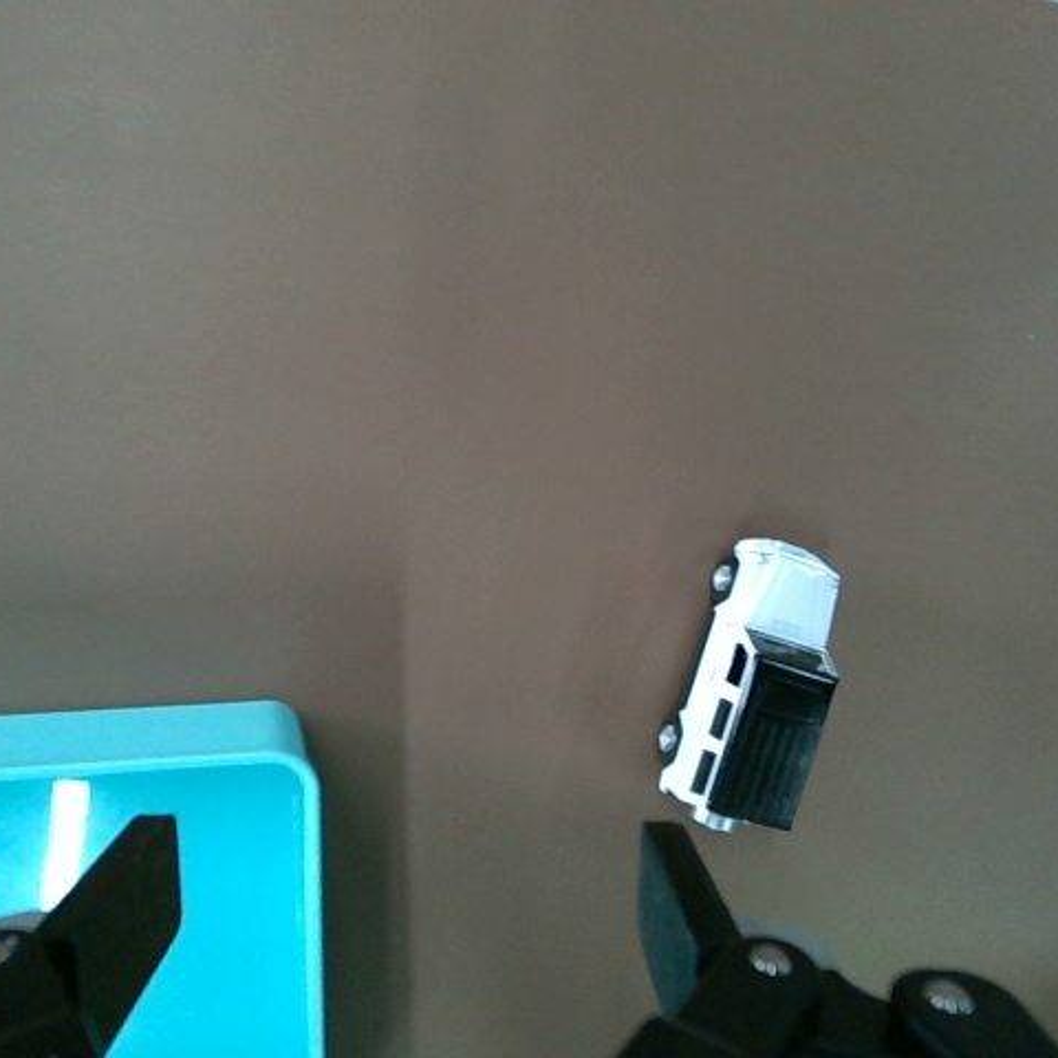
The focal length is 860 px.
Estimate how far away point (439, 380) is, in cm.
37.9
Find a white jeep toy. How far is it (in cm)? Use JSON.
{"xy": [739, 743], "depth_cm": 35.9}
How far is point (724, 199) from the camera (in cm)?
39.5
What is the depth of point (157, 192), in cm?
35.3
